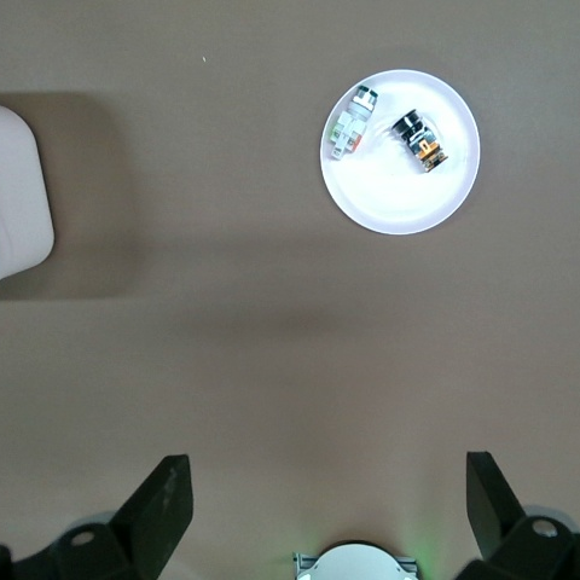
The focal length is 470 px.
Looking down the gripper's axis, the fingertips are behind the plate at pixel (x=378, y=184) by 41.8 cm.
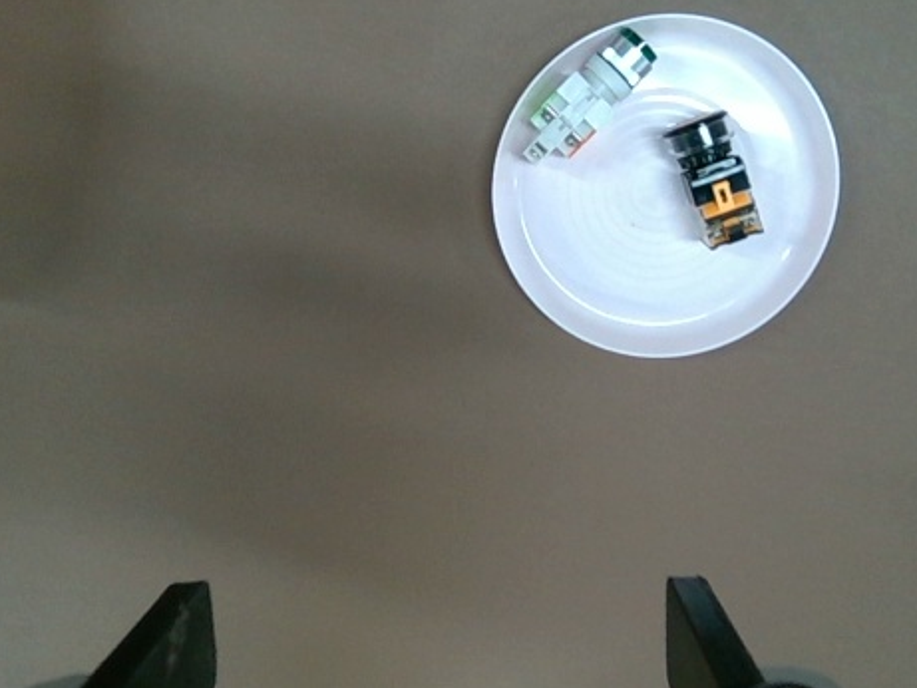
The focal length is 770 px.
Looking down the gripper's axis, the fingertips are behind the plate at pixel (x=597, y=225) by 28.3 cm.
